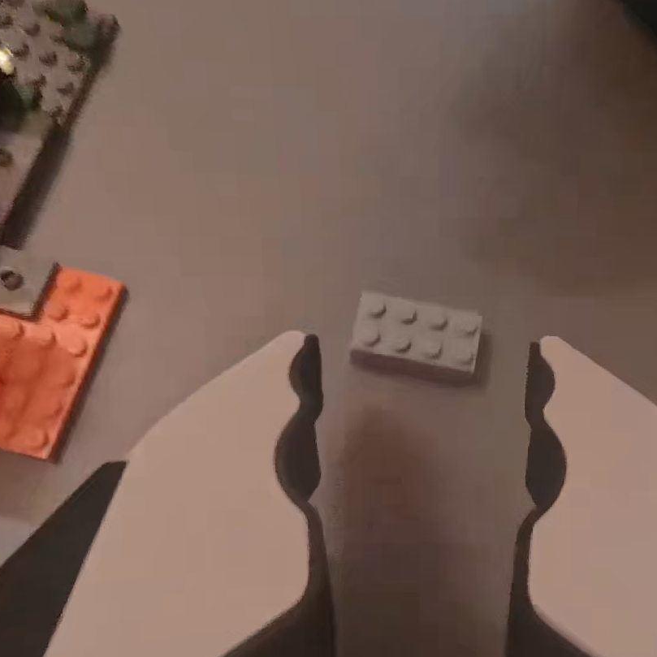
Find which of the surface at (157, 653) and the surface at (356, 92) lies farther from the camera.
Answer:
The surface at (356, 92)
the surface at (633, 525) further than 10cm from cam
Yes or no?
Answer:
No
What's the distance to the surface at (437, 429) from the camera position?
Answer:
~16.7cm
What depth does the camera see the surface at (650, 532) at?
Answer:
~7.4cm
